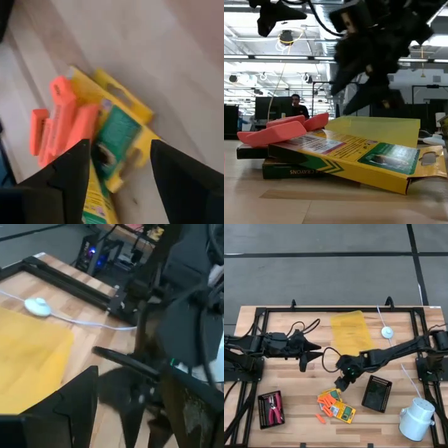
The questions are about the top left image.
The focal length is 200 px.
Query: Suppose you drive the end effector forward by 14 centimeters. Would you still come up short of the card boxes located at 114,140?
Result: no
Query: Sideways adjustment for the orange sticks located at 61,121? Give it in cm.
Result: 4.5 centimeters to the left
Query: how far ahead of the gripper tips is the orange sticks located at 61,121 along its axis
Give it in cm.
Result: 6.5 centimeters
